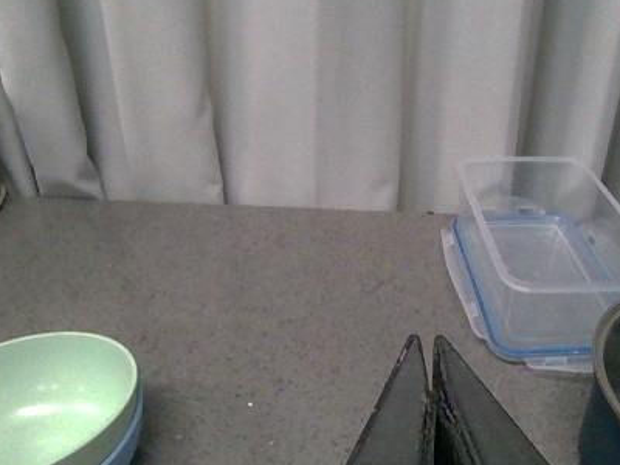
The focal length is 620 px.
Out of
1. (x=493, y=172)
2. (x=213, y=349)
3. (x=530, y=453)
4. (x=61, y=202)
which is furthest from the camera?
(x=61, y=202)

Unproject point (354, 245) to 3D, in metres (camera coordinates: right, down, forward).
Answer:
(0.044, 0.013, 0.609)

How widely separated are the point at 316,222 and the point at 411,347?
1.813 ft

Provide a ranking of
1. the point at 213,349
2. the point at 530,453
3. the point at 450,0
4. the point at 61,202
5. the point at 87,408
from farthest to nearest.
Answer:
the point at 61,202, the point at 450,0, the point at 213,349, the point at 87,408, the point at 530,453

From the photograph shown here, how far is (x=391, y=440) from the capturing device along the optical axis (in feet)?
0.25

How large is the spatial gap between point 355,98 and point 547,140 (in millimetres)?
210

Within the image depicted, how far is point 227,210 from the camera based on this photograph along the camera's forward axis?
2.215 feet

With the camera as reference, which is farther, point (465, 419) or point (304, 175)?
point (304, 175)

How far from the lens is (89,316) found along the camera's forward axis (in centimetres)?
53.8

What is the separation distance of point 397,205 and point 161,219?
0.25 m

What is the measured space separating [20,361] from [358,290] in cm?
26.7

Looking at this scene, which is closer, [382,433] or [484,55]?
[382,433]

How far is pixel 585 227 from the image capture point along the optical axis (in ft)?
1.91

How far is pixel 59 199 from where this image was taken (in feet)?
2.33

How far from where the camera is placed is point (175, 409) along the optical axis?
1.460 feet

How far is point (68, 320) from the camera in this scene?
536mm

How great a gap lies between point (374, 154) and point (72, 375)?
1.149ft

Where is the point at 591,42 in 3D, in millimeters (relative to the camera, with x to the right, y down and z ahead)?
(265, -179, 554)

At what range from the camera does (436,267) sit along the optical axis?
57.5cm

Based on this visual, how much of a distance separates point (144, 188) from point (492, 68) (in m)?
0.38

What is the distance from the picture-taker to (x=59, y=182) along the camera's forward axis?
26.96 inches

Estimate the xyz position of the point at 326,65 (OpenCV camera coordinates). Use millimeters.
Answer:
(16, -157, 578)
